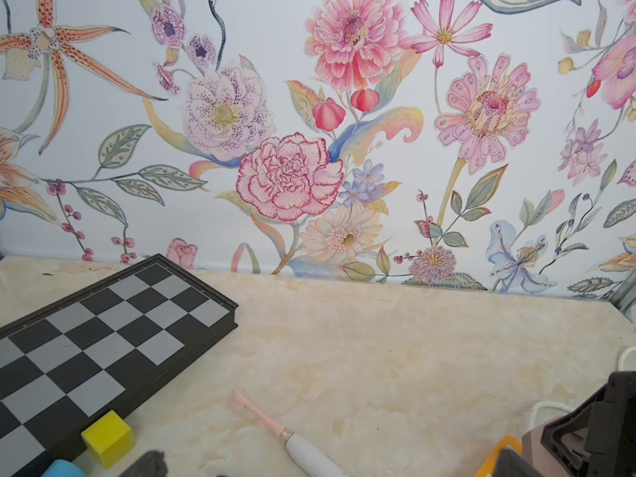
(1) Give the along-axis distance from the fingertip plane to the chessboard at (39, 362). No need to be exact.
Solution: 0.20 m
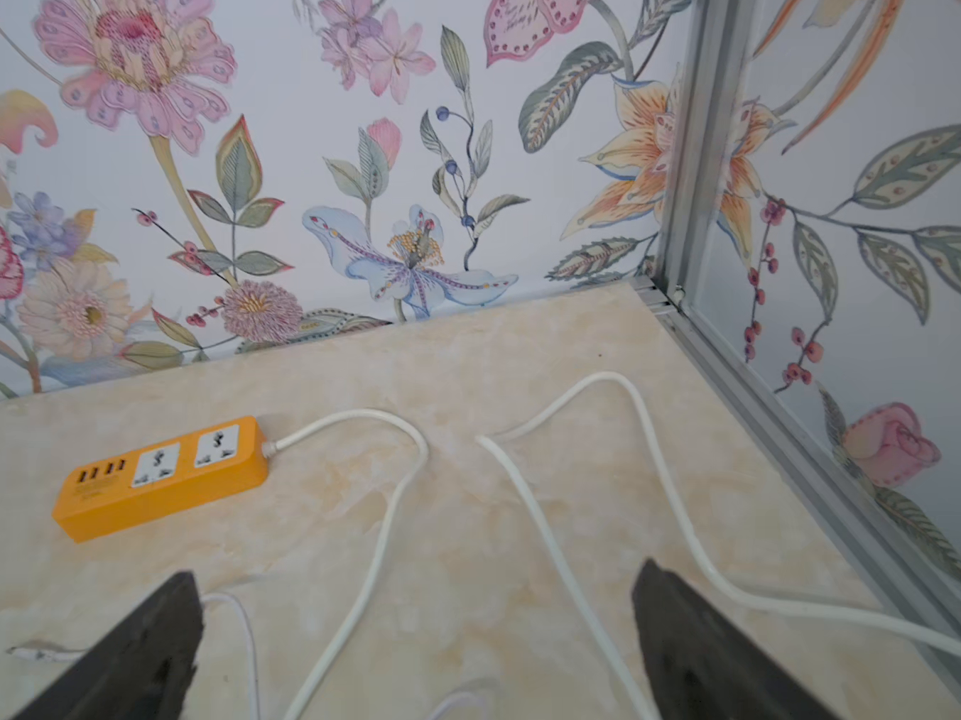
(2) Give the along-axis distance from the fingertip plane to the orange power strip at (162, 478). No need to be exact.
Solution: 0.22 m
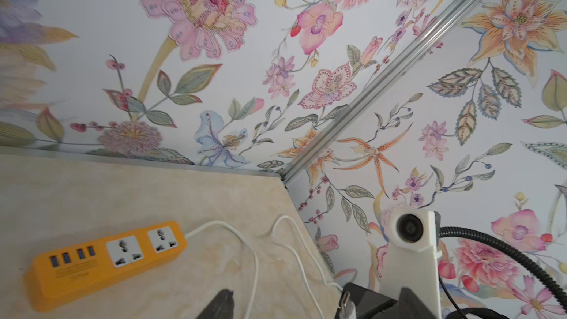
(3) Give the along-axis distance from the fingertip plane to the orange power strip at (109, 262). No need to be exact.
Solution: 0.15 m
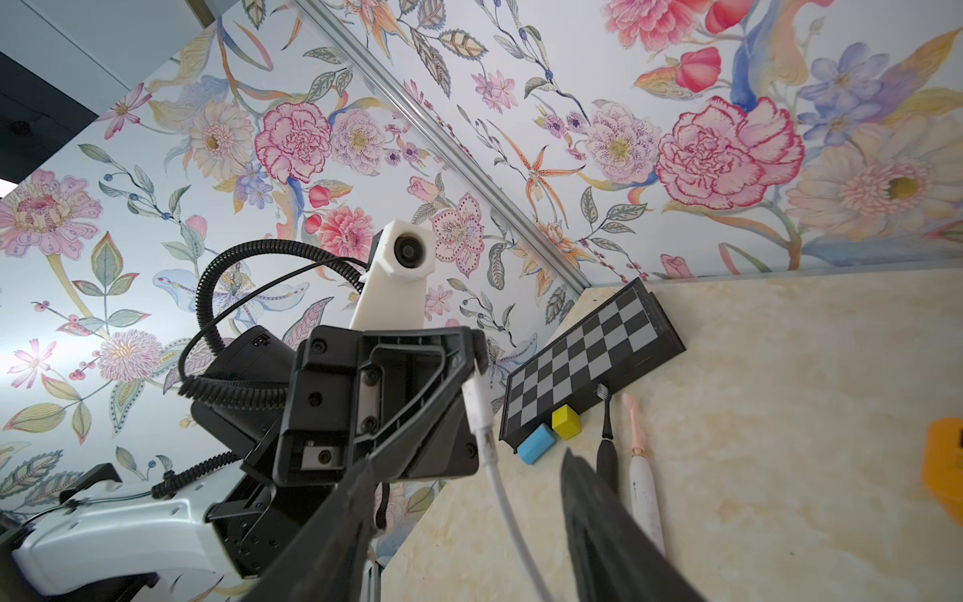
(4) Give the along-axis distance from the fingertip plane to the white-and-pink electric toothbrush at (644, 485). No need to be exact.
Solution: 0.17 m
